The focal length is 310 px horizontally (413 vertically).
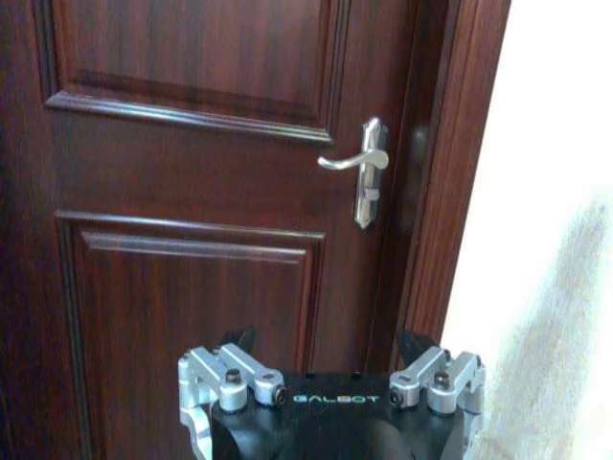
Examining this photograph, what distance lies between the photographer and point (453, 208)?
0.49 m

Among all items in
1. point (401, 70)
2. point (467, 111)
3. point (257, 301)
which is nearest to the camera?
point (467, 111)

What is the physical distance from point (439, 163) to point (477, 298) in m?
0.20

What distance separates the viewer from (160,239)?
55.8 cm

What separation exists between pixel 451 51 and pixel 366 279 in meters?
0.33

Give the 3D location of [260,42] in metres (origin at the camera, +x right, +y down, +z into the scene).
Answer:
(-0.085, -0.231, 0.501)

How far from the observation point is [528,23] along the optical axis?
0.44 meters

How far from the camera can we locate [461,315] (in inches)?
21.45

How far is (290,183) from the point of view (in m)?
0.56

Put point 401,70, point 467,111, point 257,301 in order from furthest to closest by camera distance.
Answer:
point 257,301
point 401,70
point 467,111

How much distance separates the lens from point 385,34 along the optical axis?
51.7 centimetres

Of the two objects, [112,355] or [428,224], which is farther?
[112,355]

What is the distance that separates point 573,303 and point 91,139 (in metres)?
0.85

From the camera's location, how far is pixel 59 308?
0.57 meters

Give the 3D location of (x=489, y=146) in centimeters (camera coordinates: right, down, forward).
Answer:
(27.1, -10.2, 48.0)

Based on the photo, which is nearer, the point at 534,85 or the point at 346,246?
the point at 534,85

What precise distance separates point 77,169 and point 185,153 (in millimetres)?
177

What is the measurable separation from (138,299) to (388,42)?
22.16 inches

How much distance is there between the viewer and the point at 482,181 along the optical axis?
0.49m

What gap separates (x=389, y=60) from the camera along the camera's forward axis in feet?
1.73

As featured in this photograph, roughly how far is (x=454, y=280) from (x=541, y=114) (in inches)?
8.96

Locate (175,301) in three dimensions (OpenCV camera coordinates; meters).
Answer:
(-0.260, 0.094, 0.591)

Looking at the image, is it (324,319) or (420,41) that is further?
(324,319)
